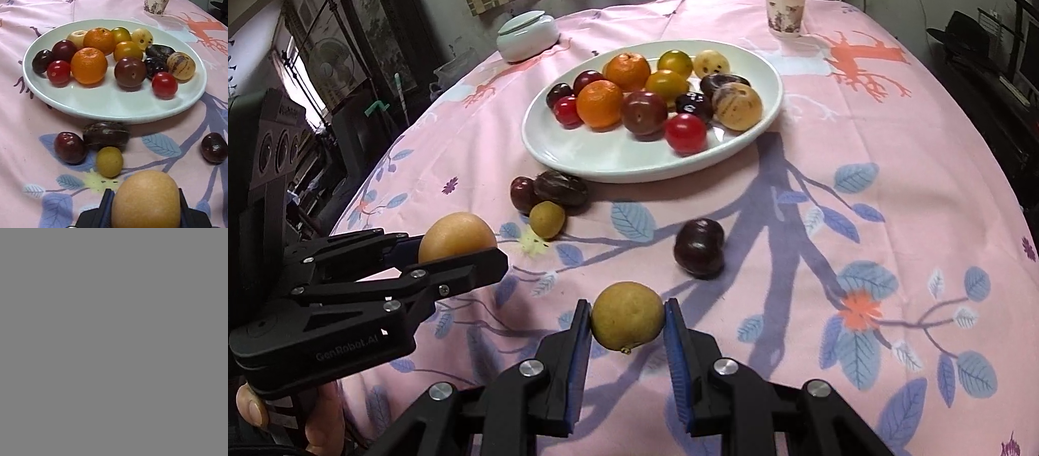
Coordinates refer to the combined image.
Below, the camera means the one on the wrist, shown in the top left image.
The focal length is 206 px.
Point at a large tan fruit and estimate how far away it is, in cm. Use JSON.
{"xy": [146, 213], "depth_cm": 8.9}
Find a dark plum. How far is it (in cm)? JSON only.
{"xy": [215, 147], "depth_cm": 20.7}
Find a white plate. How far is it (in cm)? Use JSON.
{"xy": [109, 106], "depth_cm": 23.5}
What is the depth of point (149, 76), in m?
0.270
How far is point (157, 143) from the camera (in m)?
0.223
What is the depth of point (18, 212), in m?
0.148
